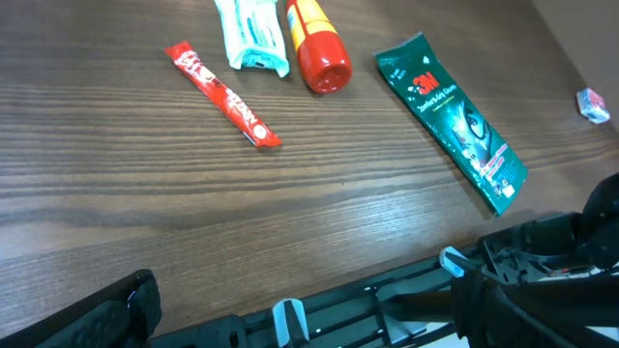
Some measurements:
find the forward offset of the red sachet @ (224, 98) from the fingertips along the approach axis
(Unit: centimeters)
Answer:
26.1 centimetres
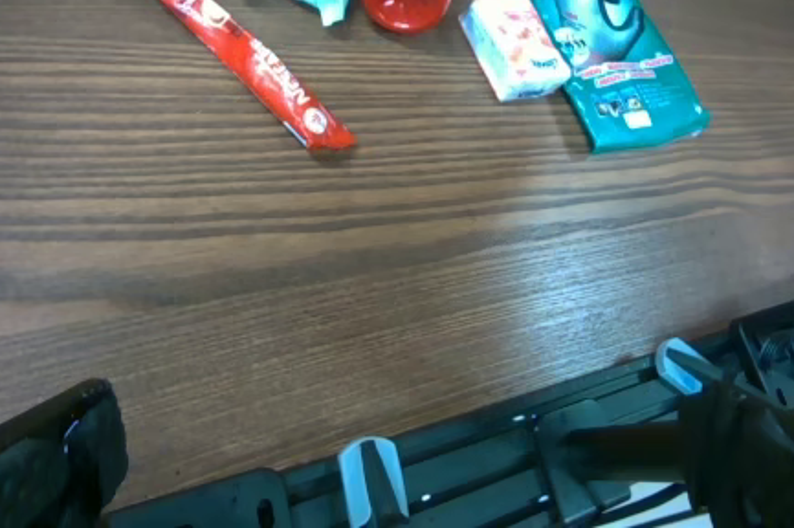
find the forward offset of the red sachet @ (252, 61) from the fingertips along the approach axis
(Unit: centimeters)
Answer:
25.9 centimetres
